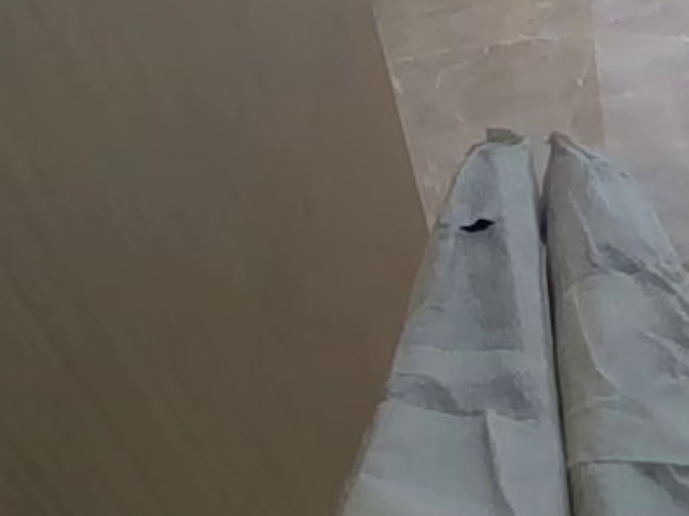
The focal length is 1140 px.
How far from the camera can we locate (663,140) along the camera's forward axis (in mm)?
1155

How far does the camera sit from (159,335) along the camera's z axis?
33.4 centimetres

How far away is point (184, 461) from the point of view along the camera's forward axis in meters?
0.34

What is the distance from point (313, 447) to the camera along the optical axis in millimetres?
463

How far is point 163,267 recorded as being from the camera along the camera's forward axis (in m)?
0.34
